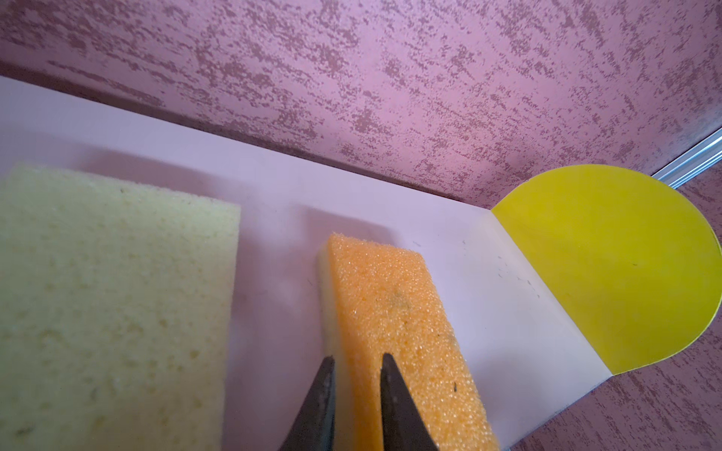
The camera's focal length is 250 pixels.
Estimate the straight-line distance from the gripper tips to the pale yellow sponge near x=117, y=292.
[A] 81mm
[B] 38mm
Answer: [A]
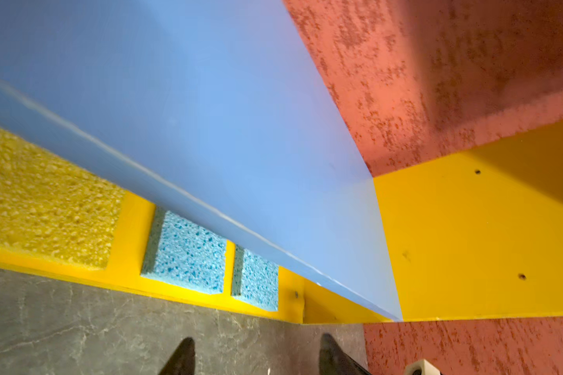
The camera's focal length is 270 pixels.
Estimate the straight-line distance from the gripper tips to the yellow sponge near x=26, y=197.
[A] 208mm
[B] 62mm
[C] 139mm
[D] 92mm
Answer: [C]
